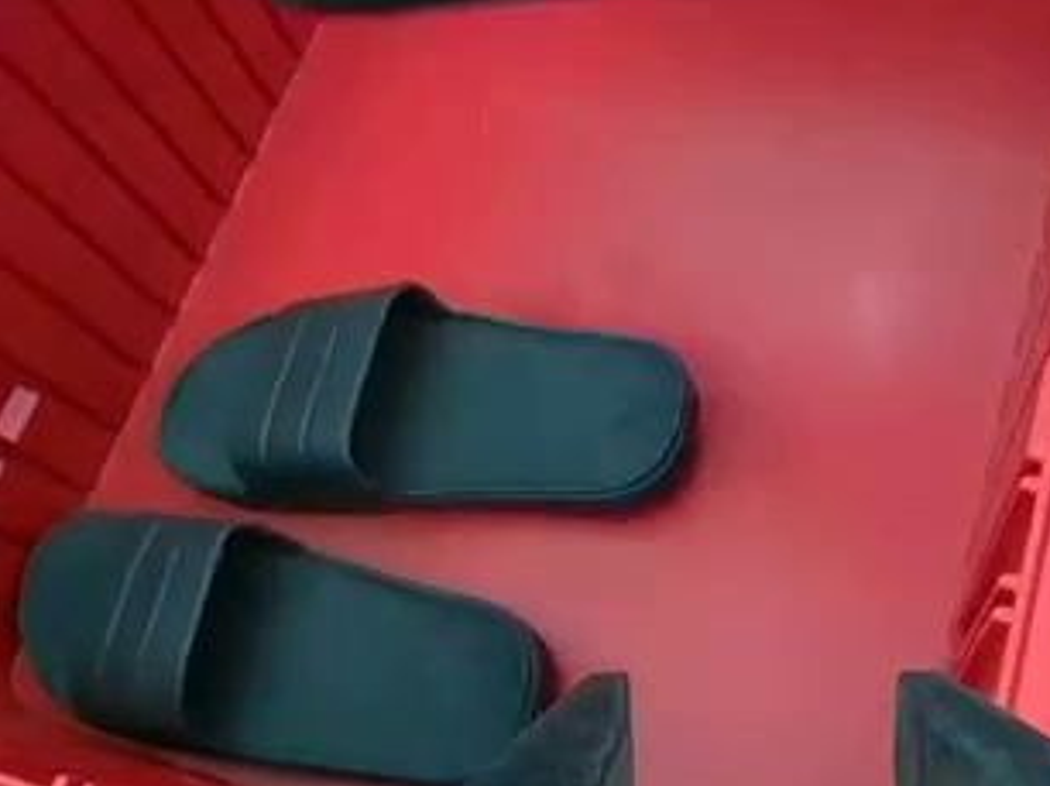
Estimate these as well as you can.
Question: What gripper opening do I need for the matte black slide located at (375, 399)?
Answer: 9.5 cm

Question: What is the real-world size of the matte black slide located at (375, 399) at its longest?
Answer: 23.4 cm

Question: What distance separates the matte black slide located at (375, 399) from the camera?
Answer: 45.7 cm

